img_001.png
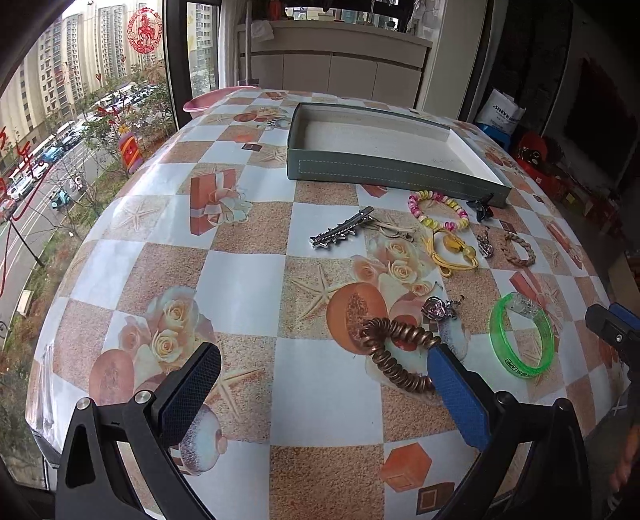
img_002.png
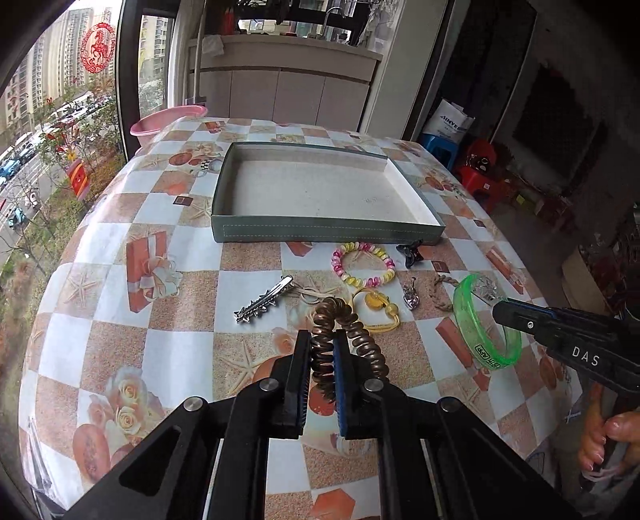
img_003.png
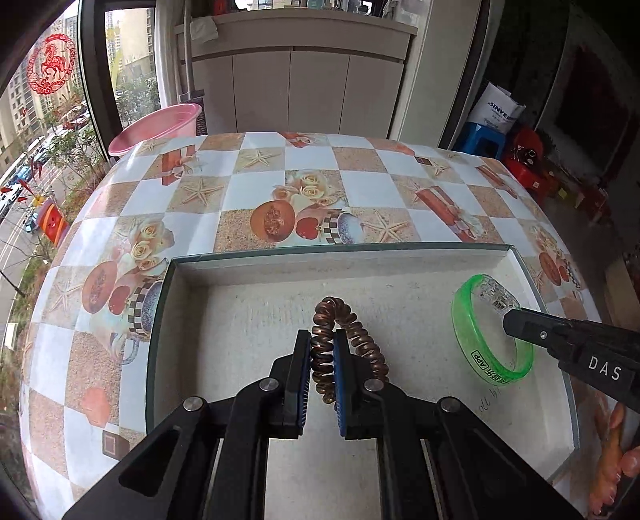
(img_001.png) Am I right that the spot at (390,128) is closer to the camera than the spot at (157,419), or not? nope
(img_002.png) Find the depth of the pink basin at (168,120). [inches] 36
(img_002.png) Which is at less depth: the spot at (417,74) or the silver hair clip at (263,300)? silver hair clip at (263,300)
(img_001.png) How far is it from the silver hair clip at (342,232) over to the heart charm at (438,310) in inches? 4
